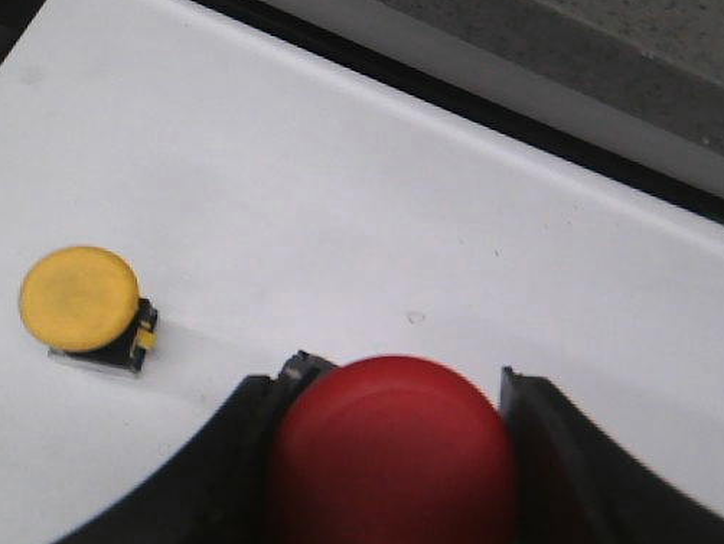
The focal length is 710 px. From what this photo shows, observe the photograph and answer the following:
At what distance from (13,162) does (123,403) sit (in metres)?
0.123

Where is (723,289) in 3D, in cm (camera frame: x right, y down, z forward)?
(19.3, 0.9, 37.4)

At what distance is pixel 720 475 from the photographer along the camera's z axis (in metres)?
0.341

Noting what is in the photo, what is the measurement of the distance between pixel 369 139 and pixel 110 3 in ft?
0.485

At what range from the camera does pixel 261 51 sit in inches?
14.65

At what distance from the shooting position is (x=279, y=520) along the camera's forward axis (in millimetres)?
102

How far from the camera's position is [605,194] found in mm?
380

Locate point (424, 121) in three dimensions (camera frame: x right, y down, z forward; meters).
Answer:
(0.034, -0.080, 0.376)

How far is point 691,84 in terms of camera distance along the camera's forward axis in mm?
297

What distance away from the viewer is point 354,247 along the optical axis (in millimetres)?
347

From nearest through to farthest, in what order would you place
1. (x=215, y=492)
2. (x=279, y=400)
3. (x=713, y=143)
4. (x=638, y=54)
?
(x=215, y=492), (x=279, y=400), (x=638, y=54), (x=713, y=143)

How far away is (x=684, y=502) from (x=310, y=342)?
0.257m

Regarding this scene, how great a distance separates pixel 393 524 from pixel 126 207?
0.883 feet

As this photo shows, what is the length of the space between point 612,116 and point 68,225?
0.263 meters

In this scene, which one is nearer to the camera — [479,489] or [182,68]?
[479,489]

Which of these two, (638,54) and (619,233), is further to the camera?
(619,233)

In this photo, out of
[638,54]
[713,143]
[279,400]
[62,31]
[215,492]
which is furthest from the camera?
[62,31]

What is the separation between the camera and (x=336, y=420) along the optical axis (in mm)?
104

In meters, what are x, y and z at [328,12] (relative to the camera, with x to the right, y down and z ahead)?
(-0.017, -0.131, 0.357)

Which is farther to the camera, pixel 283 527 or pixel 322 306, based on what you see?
pixel 322 306

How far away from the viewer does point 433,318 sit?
0.342 metres

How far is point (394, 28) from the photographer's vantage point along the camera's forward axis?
1.139 feet

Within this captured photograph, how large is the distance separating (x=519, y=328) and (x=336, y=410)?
0.256 meters
